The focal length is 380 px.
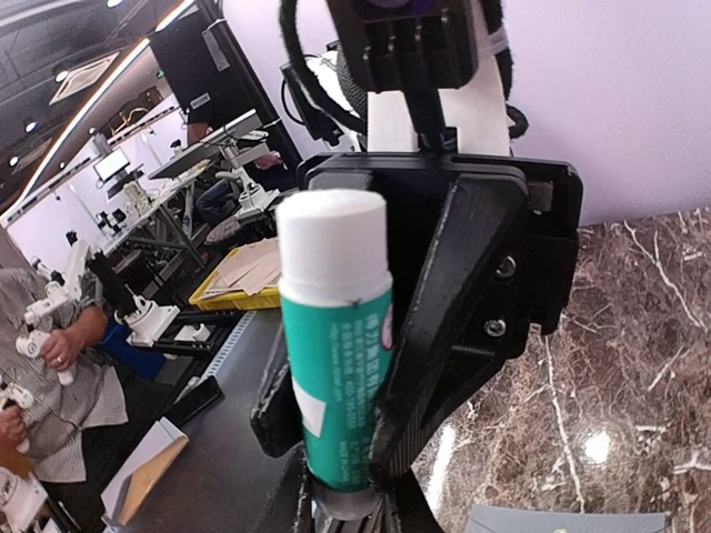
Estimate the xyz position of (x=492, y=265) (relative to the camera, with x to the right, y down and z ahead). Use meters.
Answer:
(0.034, 0.000, 0.084)

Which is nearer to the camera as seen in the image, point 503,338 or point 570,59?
point 503,338

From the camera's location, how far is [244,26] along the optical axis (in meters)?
0.646

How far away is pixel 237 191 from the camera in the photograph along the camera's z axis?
3.222 metres

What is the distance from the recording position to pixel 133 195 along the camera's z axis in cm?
297.9

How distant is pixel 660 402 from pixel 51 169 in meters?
5.821

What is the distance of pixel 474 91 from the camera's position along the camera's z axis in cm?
11.2

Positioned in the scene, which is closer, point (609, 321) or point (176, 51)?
point (609, 321)

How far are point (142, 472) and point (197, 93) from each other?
0.833 m

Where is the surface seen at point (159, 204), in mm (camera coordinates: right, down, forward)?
(-1673, -563, 3132)

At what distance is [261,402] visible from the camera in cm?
7.2

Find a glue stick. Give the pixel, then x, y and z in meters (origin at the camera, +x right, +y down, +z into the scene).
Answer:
(333, 366), at (-0.002, 0.017, 0.062)

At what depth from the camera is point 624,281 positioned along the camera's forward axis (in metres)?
0.486

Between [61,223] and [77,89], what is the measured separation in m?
2.387

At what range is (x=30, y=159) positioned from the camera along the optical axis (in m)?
3.680

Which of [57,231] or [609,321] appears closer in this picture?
[609,321]

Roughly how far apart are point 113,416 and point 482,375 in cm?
103.2

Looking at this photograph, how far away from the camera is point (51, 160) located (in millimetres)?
3910
